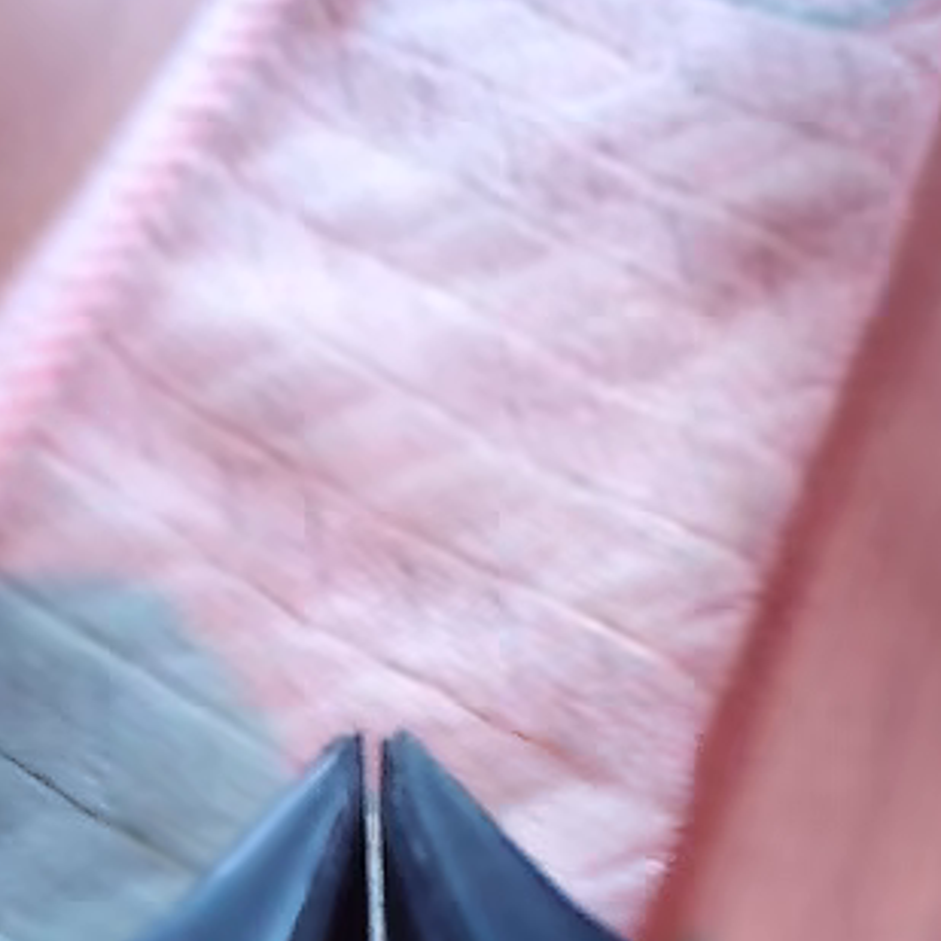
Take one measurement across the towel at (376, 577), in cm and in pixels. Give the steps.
Physical span ≈ 14.5 cm
Endpoints: (13, 287), (677, 817)
Span in pixels = √((677 - 13)² + (817 - 287)²) = 850 px
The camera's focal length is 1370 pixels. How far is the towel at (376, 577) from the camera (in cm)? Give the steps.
Distance from the camera = focal length × physical span / span in pixels = 1370 × 14.5 / 850 = 23.4 cm
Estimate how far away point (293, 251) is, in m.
0.243
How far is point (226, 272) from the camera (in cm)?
24.0
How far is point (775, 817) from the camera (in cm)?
22.0
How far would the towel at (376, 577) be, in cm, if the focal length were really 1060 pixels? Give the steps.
Distance from the camera = focal length × physical span / span in pixels = 1060 × 14.5 / 850 = 18.1 cm
